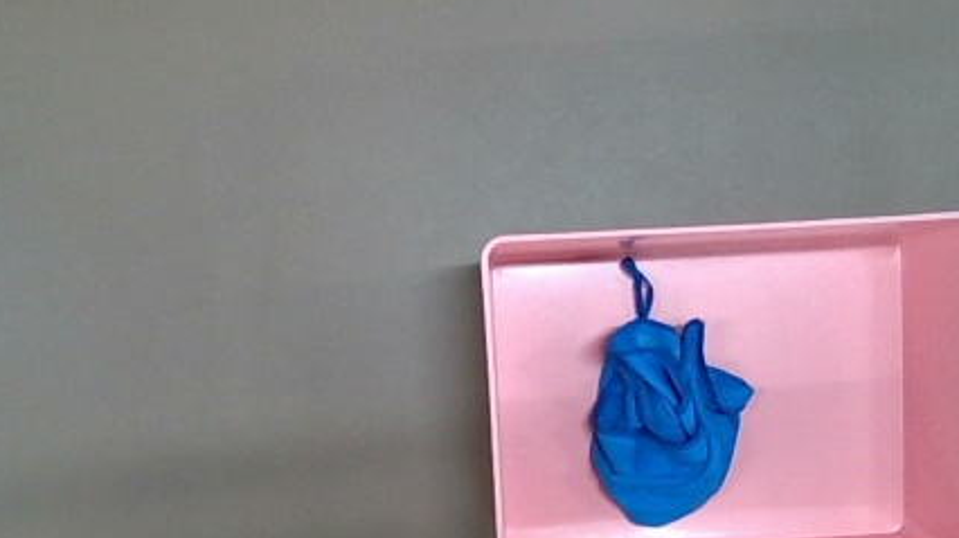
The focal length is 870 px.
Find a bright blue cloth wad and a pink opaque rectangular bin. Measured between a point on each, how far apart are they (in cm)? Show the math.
Bright blue cloth wad: pixel (667, 410), depth ≈ 58.5 cm
Pink opaque rectangular bin: pixel (856, 323), depth ≈ 63.0 cm
Offset in the image plane ≈ 16.1 cm
Depth offset = 63.0 − 58.5 = 4.5 cm
Distance = √(offset in the image plane² + depth offset²) = √(16.1² + 4.5²) = 16.7 cm
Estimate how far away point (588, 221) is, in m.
0.622
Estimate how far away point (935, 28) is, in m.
0.610
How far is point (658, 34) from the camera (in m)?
0.609
